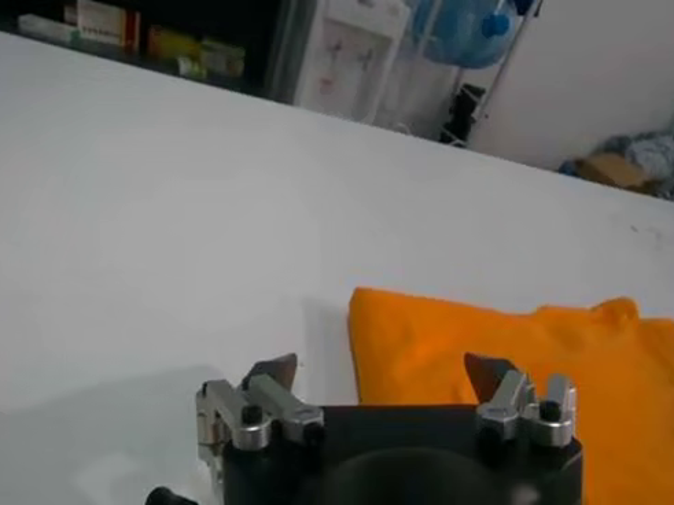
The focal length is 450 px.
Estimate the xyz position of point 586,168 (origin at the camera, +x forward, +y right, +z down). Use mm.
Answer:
(2208, 1271, -429)

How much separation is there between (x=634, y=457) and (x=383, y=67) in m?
1.431

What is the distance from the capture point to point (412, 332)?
292 mm

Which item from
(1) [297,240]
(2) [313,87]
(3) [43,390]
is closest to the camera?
(3) [43,390]

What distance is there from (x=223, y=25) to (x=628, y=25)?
175.1cm

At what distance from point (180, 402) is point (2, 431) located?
0.068m

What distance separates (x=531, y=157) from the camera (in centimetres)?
229.0

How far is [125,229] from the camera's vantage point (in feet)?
1.003

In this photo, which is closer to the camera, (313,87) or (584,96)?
(313,87)

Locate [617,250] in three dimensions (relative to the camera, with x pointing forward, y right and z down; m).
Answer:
(0.541, 0.351, -0.003)

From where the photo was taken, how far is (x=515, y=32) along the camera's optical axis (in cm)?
148.4

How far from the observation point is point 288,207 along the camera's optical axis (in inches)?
15.31

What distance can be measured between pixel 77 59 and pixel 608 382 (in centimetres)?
59.1

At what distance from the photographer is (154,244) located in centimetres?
30.2

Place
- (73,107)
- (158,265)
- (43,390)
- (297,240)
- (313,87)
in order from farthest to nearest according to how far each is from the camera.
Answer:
(313,87) → (73,107) → (297,240) → (158,265) → (43,390)

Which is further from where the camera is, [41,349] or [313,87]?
[313,87]

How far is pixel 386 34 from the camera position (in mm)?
1415

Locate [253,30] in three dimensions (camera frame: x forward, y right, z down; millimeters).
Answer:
(1646, -299, -798)

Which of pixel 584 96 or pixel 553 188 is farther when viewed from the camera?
pixel 584 96

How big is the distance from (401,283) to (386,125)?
5.780 ft

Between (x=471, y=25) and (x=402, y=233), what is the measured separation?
4.209ft

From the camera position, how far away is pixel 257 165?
0.433 metres

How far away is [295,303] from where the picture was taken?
0.297 m
